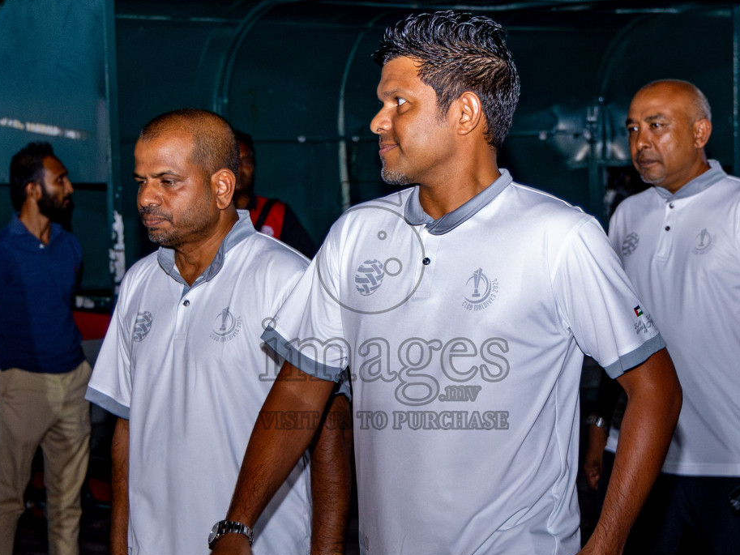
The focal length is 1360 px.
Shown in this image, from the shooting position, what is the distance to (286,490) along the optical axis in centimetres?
324

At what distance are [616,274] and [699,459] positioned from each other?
1.74m

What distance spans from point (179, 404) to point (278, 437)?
372 millimetres

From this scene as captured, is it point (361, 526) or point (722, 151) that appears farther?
point (722, 151)

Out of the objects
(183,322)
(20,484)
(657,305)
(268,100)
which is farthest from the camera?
(268,100)

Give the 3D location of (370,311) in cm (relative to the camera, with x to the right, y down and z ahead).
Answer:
(0, 7, 284)

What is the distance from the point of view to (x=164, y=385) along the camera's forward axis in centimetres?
326

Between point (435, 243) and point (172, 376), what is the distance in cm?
81

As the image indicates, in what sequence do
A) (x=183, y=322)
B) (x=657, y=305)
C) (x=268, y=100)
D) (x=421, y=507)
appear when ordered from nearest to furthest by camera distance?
1. (x=421, y=507)
2. (x=183, y=322)
3. (x=657, y=305)
4. (x=268, y=100)

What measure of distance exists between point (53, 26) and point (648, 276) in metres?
3.97

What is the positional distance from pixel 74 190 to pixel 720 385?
16.7 ft

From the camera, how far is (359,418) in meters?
2.92

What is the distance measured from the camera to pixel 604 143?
34.8ft

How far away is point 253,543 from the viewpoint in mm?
3089

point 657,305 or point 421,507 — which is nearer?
point 421,507

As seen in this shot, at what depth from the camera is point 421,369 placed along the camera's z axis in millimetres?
2797

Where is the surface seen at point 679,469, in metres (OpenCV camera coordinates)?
(0.98, 0.61, 4.29)

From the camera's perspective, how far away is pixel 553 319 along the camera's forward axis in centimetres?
276

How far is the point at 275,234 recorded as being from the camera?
6.77 metres

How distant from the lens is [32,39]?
7.39m

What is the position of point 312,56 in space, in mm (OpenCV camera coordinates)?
(-401, -1541, 9546)

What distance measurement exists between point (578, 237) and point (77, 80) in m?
4.84

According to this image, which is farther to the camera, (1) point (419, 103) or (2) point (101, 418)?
(2) point (101, 418)
